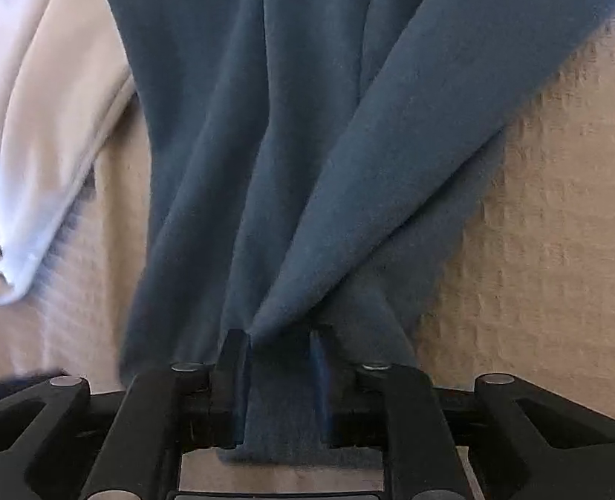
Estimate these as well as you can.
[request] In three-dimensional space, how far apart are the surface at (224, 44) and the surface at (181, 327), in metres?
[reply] It comes to 0.128 m.
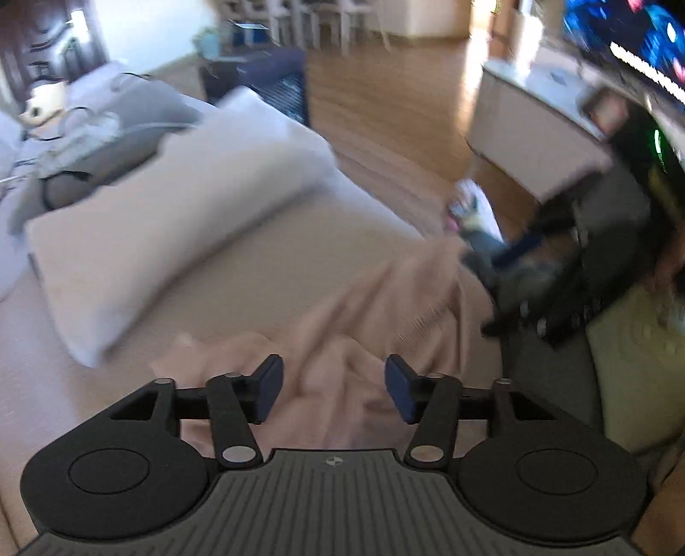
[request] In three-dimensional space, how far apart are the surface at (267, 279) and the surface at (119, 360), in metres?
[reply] It comes to 0.165 m.
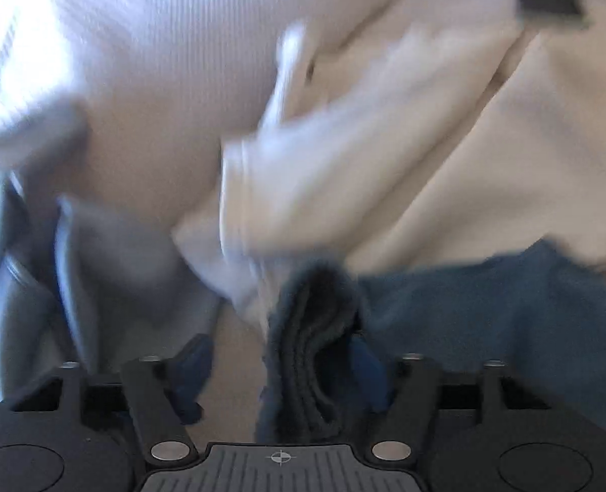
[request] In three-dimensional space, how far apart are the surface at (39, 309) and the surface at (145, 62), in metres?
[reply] It comes to 0.240 m.
